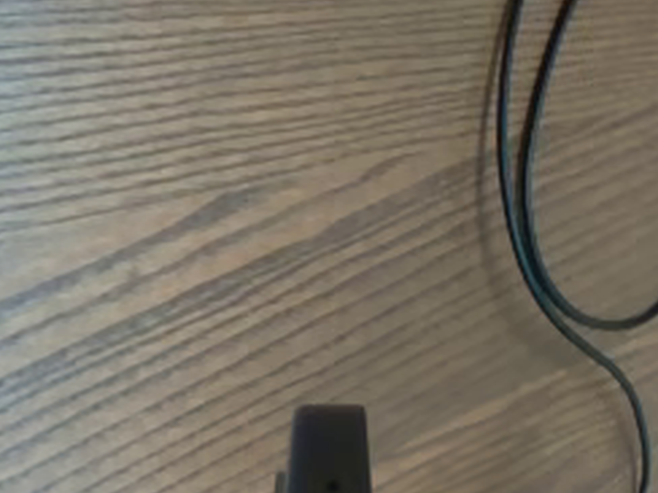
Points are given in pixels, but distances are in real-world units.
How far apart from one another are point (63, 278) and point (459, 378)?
0.628 feet

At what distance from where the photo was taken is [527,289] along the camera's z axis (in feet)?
1.343

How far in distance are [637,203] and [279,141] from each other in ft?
0.783

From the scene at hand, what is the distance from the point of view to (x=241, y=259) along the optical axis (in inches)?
11.91

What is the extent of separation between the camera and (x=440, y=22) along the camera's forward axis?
13.88 inches

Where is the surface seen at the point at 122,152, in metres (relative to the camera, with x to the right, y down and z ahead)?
(-0.063, -0.028, 0.270)

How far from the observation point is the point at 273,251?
0.311 metres

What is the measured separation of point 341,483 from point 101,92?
0.674ft

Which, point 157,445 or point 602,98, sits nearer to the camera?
point 157,445

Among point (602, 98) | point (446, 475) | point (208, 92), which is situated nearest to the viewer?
point (208, 92)

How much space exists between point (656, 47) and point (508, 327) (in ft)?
0.565

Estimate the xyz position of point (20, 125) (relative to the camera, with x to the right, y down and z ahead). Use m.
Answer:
(-0.087, -0.034, 0.249)

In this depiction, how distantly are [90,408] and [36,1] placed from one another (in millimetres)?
121

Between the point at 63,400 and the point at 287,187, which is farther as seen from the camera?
the point at 287,187

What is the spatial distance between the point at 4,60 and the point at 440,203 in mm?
184

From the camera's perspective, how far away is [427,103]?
35.2 centimetres

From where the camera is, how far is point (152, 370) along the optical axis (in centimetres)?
28.4

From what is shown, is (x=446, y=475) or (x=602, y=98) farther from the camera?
(x=602, y=98)

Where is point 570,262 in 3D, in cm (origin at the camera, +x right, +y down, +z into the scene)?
(11.8, 0.8, 43.0)

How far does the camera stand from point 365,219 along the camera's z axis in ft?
1.110

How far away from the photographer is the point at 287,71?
30.7 centimetres

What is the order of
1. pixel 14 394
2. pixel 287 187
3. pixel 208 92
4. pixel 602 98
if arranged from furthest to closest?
pixel 602 98 > pixel 287 187 > pixel 208 92 > pixel 14 394

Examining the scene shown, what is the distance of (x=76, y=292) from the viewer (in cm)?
26.5
